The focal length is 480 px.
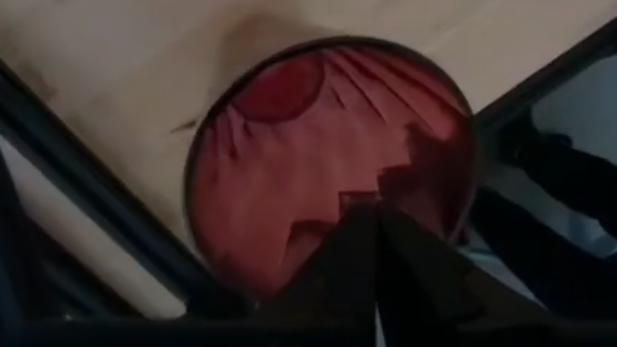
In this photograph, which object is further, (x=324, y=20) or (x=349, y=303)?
(x=324, y=20)

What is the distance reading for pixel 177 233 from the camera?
329 mm

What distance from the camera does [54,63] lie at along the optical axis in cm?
26.6

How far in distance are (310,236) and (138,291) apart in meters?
0.224

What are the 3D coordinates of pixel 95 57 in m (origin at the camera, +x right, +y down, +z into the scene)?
(-0.119, -0.065, 0.270)

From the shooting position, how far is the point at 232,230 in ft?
0.514

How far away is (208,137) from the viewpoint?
0.148m

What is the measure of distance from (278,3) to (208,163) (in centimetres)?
16.1

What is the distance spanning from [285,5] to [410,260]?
0.235m

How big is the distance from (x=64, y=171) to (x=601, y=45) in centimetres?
36.7

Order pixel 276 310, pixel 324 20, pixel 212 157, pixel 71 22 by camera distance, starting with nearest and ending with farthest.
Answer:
pixel 276 310 → pixel 212 157 → pixel 71 22 → pixel 324 20

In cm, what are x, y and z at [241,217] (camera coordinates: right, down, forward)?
(-2.1, 1.4, 15.6)

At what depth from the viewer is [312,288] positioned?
6.7 cm

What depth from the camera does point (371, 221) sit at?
0.305 feet

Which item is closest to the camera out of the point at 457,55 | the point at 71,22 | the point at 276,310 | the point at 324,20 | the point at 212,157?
the point at 276,310

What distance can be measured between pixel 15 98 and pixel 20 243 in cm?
10.0

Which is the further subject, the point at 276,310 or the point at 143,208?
the point at 143,208

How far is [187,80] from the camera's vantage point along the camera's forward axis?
287 millimetres

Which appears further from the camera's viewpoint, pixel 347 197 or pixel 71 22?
pixel 71 22

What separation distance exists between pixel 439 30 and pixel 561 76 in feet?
0.353

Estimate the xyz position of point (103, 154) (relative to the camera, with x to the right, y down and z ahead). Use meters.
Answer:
(-0.125, -0.012, 0.297)

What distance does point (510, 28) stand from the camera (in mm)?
317

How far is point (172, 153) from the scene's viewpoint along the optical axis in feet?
1.003
